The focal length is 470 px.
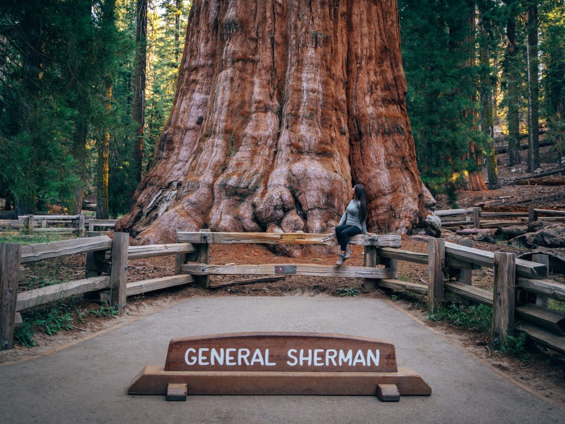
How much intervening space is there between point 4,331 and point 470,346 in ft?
18.7

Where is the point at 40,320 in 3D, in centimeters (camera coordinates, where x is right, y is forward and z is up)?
(-323, 632, -144)

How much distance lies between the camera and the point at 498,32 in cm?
2705

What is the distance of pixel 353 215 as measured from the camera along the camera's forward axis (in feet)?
32.1

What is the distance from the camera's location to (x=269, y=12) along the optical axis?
46.4ft

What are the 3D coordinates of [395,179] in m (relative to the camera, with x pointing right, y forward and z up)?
(3.53, 14.75, 1.00)

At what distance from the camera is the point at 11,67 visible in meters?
9.98

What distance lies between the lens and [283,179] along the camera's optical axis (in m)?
12.3

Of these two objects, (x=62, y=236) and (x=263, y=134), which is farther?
(x=62, y=236)

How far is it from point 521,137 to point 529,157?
15712 mm

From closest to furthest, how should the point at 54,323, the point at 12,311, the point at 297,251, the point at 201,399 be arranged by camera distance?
the point at 201,399 → the point at 12,311 → the point at 54,323 → the point at 297,251

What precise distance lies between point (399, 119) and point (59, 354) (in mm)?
12632

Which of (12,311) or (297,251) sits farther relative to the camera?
(297,251)

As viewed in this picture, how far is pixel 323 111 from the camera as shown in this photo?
533 inches

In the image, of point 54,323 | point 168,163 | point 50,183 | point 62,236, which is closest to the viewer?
point 54,323

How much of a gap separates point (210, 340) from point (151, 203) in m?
9.90

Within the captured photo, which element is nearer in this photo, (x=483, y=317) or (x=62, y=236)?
(x=483, y=317)

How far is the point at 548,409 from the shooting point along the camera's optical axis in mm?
4218

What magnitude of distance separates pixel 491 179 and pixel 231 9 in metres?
23.3

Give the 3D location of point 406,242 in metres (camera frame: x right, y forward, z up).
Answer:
(3.52, 13.44, -0.86)

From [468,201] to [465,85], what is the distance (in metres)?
7.39

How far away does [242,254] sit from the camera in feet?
39.5

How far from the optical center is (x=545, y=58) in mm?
37735
